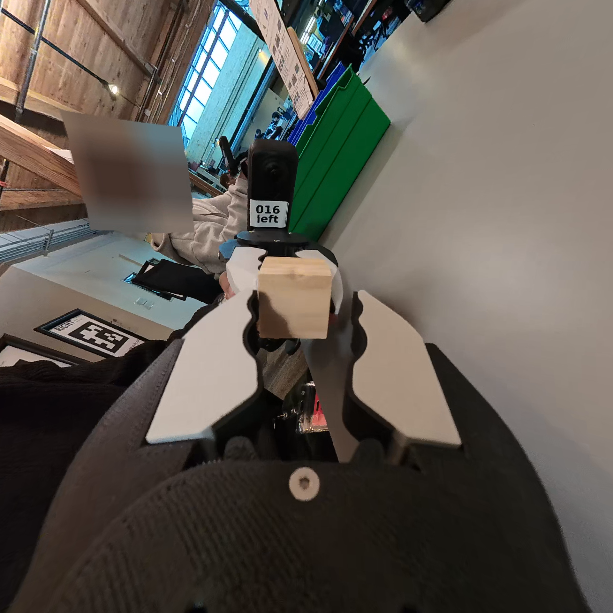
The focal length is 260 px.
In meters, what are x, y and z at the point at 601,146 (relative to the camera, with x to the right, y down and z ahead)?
(0.157, -0.085, 0.137)

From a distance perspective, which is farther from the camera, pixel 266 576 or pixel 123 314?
pixel 123 314

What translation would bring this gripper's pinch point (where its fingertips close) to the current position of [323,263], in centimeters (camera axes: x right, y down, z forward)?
(1.1, -1.9, 0.8)

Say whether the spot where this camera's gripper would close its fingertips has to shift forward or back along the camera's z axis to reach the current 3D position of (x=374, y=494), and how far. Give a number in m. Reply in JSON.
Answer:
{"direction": "back", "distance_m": 0.097}

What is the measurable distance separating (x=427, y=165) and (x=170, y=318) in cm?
446.0

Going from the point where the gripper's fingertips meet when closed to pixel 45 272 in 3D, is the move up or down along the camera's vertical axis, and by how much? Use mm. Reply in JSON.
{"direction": "up", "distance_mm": 439}

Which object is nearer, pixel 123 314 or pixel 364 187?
pixel 364 187

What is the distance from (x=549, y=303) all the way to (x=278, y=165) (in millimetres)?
219

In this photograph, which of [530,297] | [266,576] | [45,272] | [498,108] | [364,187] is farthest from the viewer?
[45,272]

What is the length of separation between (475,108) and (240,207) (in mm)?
903

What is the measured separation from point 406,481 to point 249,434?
0.144 feet

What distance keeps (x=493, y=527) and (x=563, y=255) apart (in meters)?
0.141

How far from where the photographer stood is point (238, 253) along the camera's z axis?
207 millimetres

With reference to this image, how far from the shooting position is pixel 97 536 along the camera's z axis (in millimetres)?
46

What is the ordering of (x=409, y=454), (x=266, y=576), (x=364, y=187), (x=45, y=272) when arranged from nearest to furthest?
(x=266, y=576)
(x=409, y=454)
(x=364, y=187)
(x=45, y=272)

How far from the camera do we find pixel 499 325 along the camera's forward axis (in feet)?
0.458

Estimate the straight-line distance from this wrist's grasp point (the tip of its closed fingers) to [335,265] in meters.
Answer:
0.072

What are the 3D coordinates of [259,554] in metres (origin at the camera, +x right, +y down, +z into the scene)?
(-0.008, 0.040, 0.042)

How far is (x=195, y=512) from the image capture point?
46mm

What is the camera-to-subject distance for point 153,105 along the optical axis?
477.1 cm

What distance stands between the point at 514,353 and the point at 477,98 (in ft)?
0.878

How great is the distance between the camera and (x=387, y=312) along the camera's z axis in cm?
11.0

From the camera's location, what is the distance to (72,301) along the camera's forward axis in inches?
132.30

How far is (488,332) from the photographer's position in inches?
5.62

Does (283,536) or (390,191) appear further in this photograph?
(390,191)

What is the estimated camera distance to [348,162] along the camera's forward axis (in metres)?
0.428

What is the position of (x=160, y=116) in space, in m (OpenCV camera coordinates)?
(-2.796, -3.653, 4.933)
